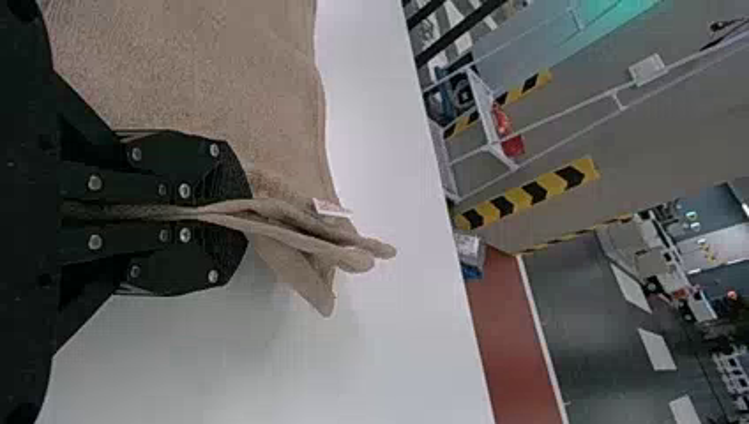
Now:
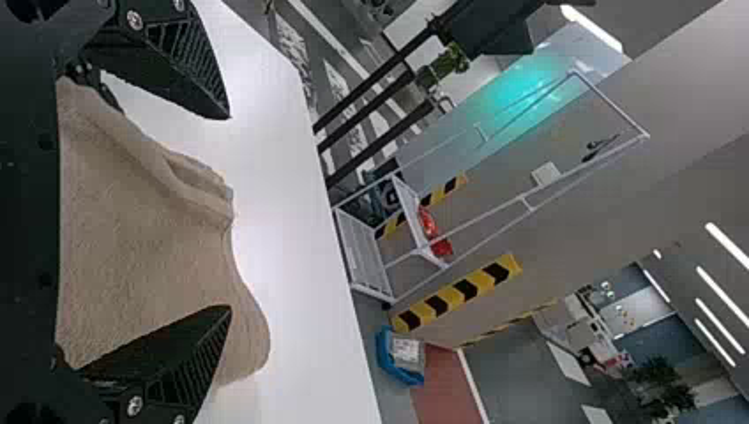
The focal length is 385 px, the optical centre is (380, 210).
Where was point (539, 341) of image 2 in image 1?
[603, 262]
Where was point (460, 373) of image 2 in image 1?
[517, 278]
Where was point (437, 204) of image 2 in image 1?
[513, 103]
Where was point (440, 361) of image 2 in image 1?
[499, 263]
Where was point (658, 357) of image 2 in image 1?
[735, 296]
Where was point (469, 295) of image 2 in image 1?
[537, 198]
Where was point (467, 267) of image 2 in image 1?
[538, 169]
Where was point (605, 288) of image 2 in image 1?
[689, 219]
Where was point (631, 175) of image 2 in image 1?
out of view
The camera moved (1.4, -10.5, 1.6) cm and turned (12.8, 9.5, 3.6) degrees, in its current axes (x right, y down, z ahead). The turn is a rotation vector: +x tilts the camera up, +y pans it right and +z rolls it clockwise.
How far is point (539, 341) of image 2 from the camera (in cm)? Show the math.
Same point in image 1: (603, 262)
Lens distortion: small
With the camera's turn undone = (603, 262) rotated by (-12.8, -9.5, -3.6) degrees = (538, 334)
Parallax in y = 334 − 341 = -7 px, too small to triangulate
Estimated depth ≈ 557.9 cm
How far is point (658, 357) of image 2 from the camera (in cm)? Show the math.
Same point in image 1: (735, 296)
Lens distortion: small
With the camera's turn undone = (735, 296) rotated by (-12.8, -9.5, -3.6) degrees = (657, 355)
Parallax in y = 355 − 357 = -2 px, too small to triangulate
Estimated depth ≈ 1100.8 cm
